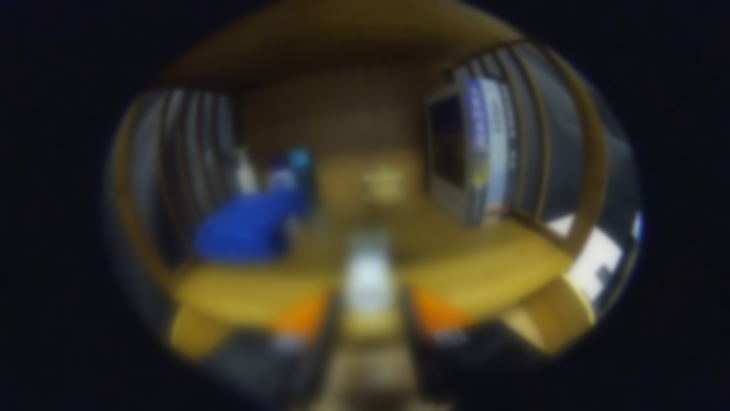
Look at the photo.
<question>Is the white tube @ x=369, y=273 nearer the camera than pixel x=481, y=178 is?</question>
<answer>yes</answer>
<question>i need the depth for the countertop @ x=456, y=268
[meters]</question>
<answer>about 0.200 metres</answer>
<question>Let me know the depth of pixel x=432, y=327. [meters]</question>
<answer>about 0.084 metres</answer>
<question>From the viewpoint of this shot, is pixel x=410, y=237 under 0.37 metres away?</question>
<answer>yes</answer>
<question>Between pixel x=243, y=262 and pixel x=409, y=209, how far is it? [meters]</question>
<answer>about 0.315 metres</answer>
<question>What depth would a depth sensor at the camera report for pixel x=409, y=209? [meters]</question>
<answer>about 0.364 metres</answer>
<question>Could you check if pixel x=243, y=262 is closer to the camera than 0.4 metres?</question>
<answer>yes</answer>
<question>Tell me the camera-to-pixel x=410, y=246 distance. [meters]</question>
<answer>about 0.254 metres</answer>
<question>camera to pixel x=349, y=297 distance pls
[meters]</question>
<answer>about 0.140 metres</answer>
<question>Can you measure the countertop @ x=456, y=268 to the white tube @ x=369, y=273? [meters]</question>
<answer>about 0.116 metres</answer>
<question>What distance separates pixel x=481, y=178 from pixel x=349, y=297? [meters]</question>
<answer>about 0.243 metres</answer>
